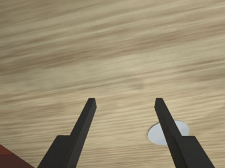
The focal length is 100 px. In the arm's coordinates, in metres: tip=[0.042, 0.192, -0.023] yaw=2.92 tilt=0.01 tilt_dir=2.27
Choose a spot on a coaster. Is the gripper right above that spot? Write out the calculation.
Coaster: at (158, 134)
Spot straight below the gripper: (125, 88)
Error right in the picture ~ 0.083 m
Error up in the picture ~ -0.137 m
Picture right, in the arm's axes = (cos(yaw), sin(yaw)) = (cos(2.92), sin(2.92)) = (-0.976, 0.220)
Picture up, in the arm's axes = (-sin(yaw), cos(yaw)) = (-0.220, -0.976)
Move = error right * picture right + error up * picture up = 0.083 * (-0.976, 0.220) + (-0.137) * (-0.220, -0.976) = (-0.051, 0.152) m
New position = tip + move = (0.042, 0.192) + (-0.051, 0.152) = (-0.009, 0.344) m
Distance to move = sqrt((-0.051)**2 + 0.152**2) = 0.160 m
Lined up (within 0.02 m)? 0.160 >= 0.02, so no
